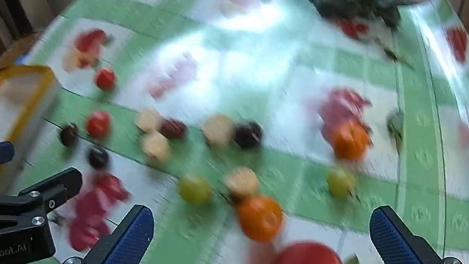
Q1. After spinning the image half a turn, is the red tomato at (x=97, y=125) on the right-hand side? Answer in JSON.
A1. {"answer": "yes"}

Q2. In a left-right mirrored copy of the photo, which side of the green grape at (x=340, y=180) is the red tomato at (x=97, y=125) on, left or right? Answer in JSON.
A2. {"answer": "right"}

Q3. Working up from the photo's lower edge, would the green grape at (x=340, y=180) be met sooner than the red tomato at (x=97, y=125)? Answer in JSON.
A3. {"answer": "yes"}

